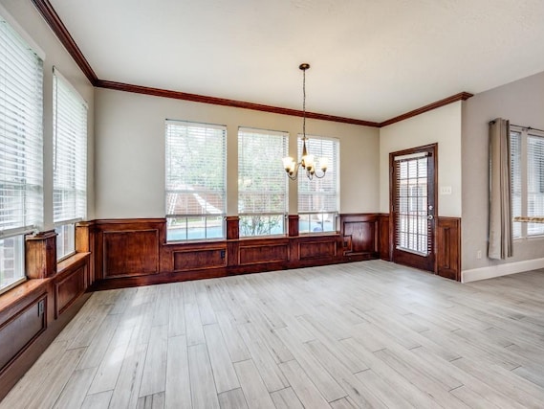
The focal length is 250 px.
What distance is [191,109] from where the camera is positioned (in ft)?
13.4

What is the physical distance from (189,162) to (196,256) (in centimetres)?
150

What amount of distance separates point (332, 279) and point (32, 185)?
3814mm

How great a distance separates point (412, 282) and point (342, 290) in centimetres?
124

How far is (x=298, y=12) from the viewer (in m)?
2.26

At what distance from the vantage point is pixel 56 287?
239 cm

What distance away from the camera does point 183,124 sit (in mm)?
4030

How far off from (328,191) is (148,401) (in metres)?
4.25

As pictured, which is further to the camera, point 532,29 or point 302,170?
point 302,170

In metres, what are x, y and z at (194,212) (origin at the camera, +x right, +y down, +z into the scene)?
(-1.25, 0.12, 4.13)

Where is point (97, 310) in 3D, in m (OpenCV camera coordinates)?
(-2.01, 1.22, 2.96)

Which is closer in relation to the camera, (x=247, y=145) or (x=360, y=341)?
(x=360, y=341)

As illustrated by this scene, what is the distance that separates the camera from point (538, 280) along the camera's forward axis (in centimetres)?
397

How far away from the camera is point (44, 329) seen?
2.18 m

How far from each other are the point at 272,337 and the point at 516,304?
305cm

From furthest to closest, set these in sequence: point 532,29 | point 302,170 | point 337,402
point 302,170
point 532,29
point 337,402

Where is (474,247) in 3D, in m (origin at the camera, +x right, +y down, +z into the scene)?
(3.24, 0.69, 4.04)

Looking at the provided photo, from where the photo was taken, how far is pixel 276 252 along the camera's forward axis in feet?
15.2

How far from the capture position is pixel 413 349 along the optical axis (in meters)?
2.15

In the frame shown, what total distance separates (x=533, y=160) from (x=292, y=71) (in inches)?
190

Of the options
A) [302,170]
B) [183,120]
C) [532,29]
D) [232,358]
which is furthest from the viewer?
[302,170]

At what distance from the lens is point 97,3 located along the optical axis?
2.19 meters

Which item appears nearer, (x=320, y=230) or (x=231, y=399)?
(x=231, y=399)
